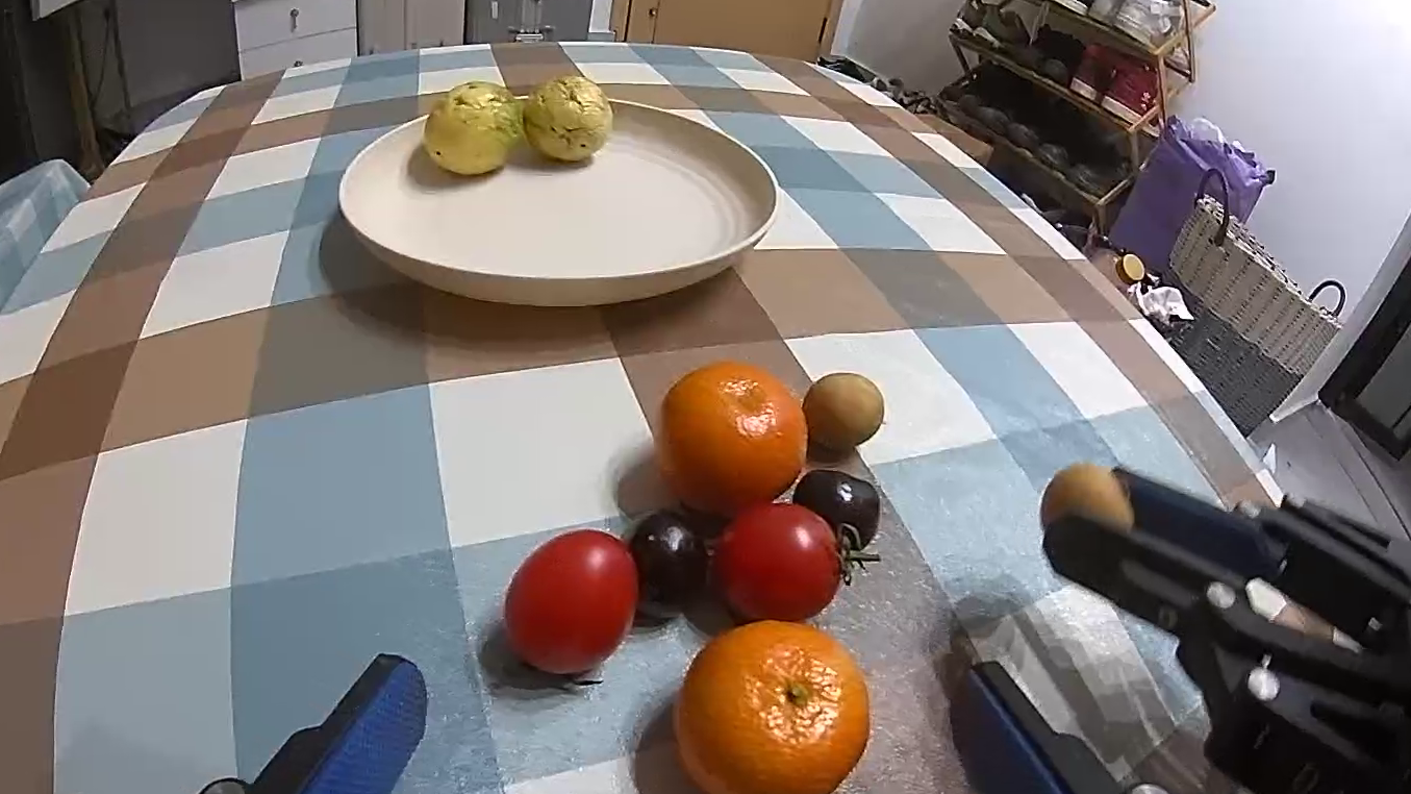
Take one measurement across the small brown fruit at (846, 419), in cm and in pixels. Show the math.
Actual size ≈ 2.4 cm
Edge pixels: (836, 373), (853, 448)
Apparent size = sqrt((853 - 836)^2 + (448 - 373)^2) = 77 px
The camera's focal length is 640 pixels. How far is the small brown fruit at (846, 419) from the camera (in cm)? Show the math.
Distance from the camera = focal length * actual size / apparent size = 640 * 2.4 / 77 = 19.9 cm
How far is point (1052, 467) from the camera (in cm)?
22.6
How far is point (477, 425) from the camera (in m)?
0.19
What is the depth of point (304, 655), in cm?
13.5
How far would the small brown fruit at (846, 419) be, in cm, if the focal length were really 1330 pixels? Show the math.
Distance from the camera = focal length * actual size / apparent size = 1330 * 2.4 / 77 = 41.5 cm
